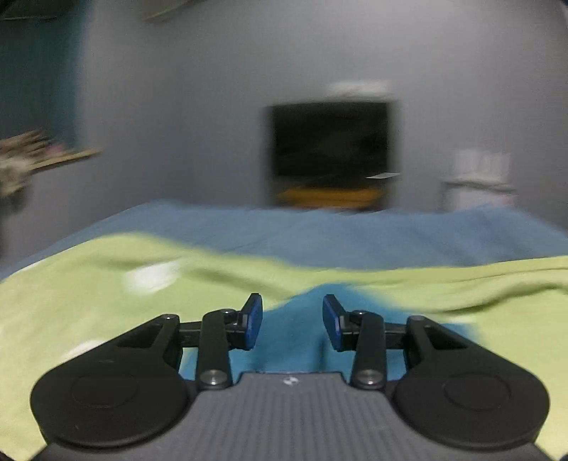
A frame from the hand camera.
If I'm looking through this camera, how far away is pixel (448, 125)?
1.49 m
If I'm looking through this camera, how far away is pixel (409, 254)?
0.52 m
If I'm looking through this camera, how far away is pixel (182, 160)?
2.36 m
